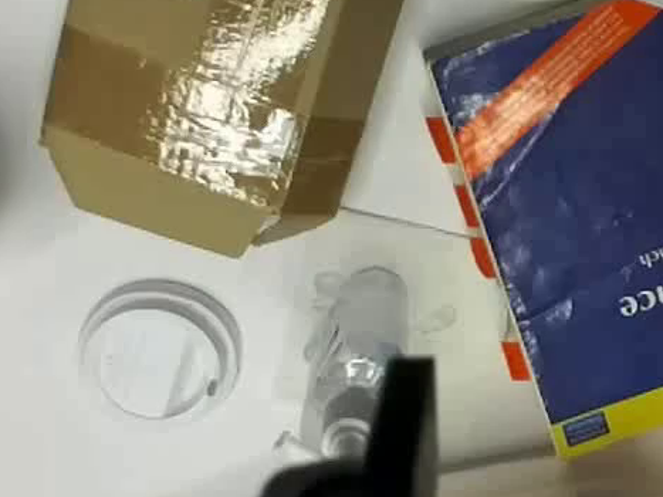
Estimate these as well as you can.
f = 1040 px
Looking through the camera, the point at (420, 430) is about 13.4 centimeters away.
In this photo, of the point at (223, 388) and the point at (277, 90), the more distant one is the point at (223, 388).
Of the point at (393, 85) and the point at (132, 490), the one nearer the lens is the point at (393, 85).
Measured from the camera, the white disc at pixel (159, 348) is 61.1 centimeters away.
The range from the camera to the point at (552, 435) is 58.0 centimeters.
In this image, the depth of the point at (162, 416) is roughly 62.7 centimeters.
